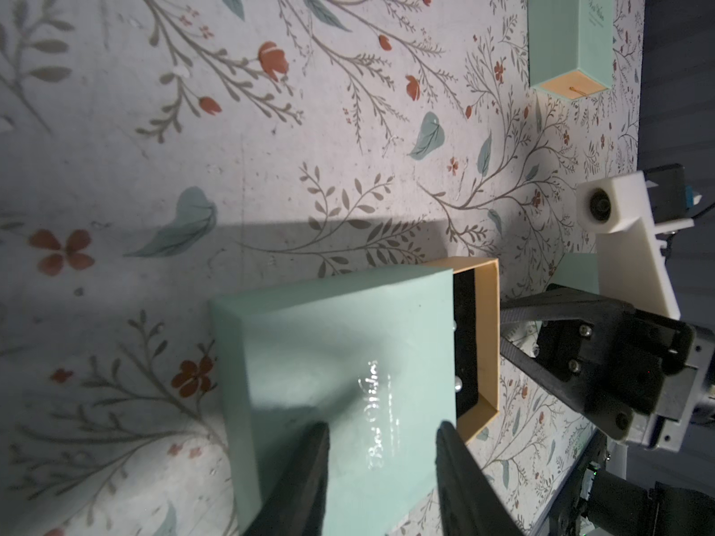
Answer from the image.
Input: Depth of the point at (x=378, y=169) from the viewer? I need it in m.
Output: 0.149
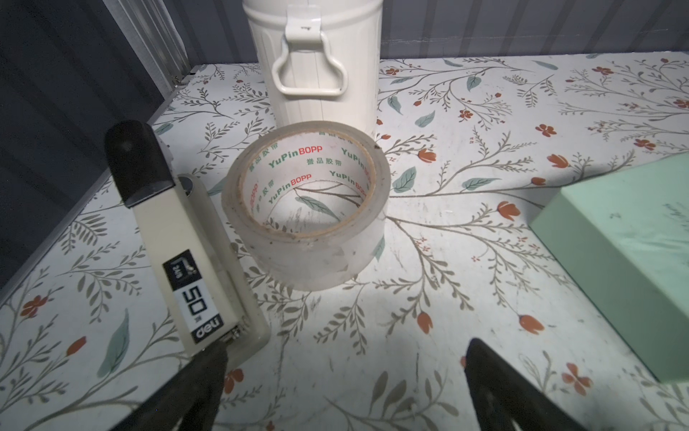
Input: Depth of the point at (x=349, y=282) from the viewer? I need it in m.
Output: 0.152
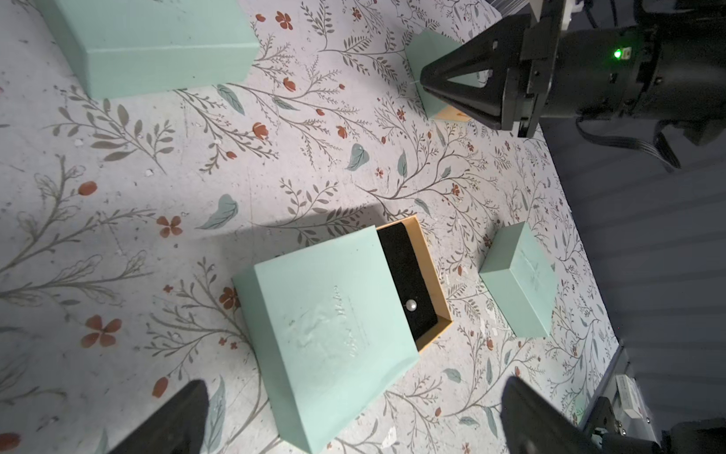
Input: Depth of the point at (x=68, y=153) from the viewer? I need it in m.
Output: 0.140
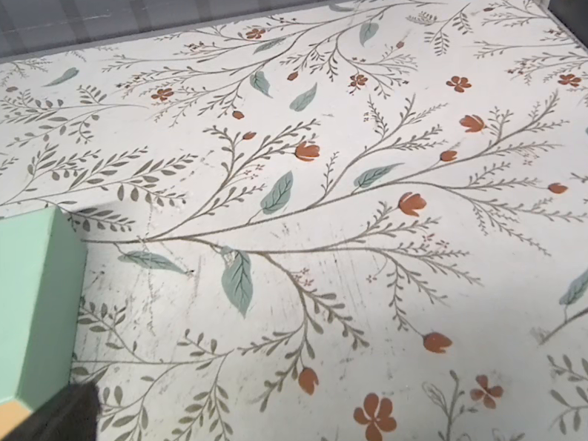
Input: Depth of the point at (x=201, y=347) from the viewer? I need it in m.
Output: 0.241
